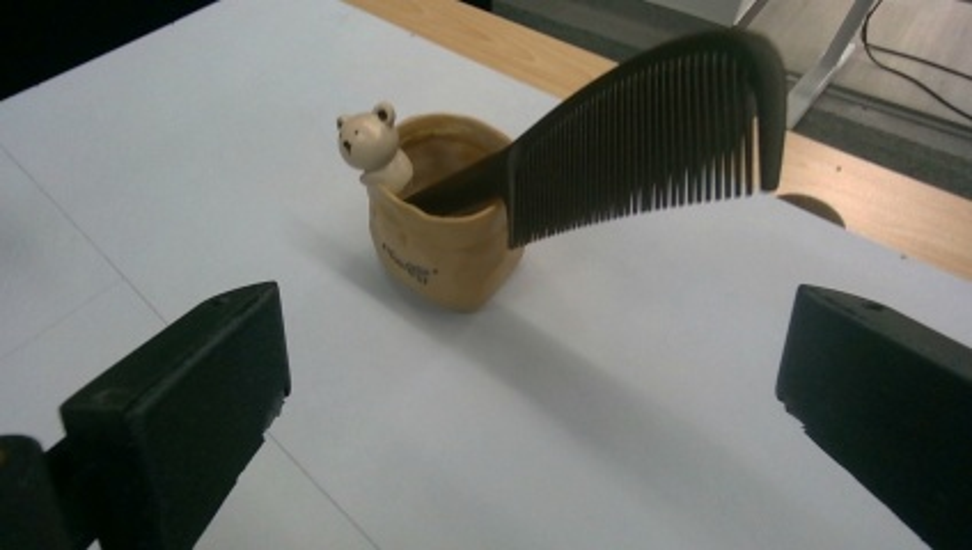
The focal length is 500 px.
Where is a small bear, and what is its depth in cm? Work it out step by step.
Location: (372, 154)
Endpoints: (361, 113), (385, 187)
Size in the image = sqrt((385 - 361)^2 + (187 - 113)^2) = 78 px
True size ≈ 3.3 cm
Depth = focal length * true size / size in the image = 500 * 3.3 / 78 = 21.2 cm
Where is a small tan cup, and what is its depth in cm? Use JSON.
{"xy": [443, 255], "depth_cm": 23.2}
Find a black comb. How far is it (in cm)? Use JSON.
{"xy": [656, 140], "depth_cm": 14.1}
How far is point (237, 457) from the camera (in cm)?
7.5
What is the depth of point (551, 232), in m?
0.177
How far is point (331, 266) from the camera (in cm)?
29.6
